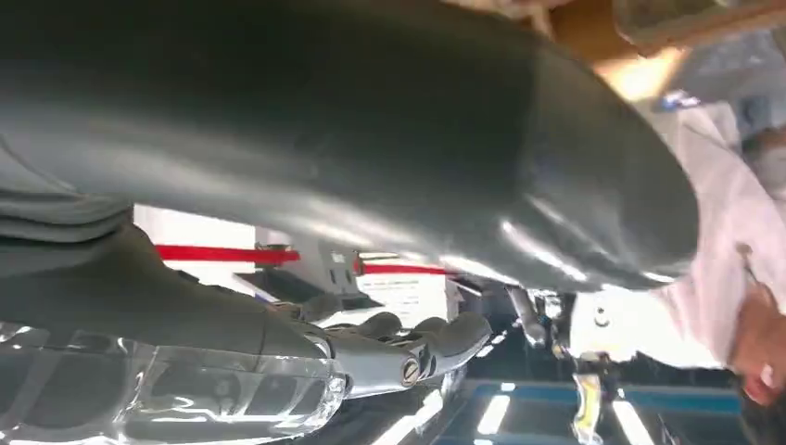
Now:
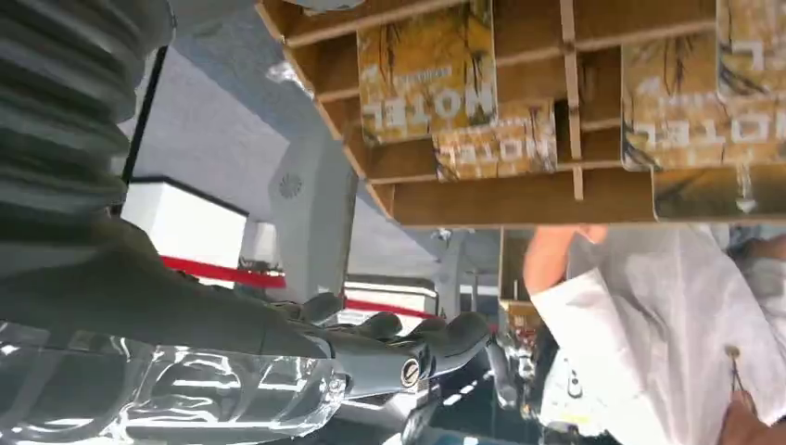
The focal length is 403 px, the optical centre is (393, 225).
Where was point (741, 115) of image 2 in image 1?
out of view
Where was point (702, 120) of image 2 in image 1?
out of view
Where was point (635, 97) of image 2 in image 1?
out of view
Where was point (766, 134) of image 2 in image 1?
out of view
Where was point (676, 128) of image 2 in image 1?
out of view
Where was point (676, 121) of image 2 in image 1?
out of view
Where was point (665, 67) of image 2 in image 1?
out of view
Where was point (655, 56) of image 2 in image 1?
out of view
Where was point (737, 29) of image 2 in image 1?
out of view
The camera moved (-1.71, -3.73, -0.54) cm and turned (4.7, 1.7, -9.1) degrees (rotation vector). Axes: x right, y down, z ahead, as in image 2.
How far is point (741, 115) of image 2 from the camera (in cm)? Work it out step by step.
Match in image 1: out of view, so can't triangulate
Depth by eye ≈ 12.3 cm
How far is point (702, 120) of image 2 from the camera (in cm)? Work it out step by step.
Match in image 1: out of view, so can't triangulate
Depth by eye ≈ 12.8 cm
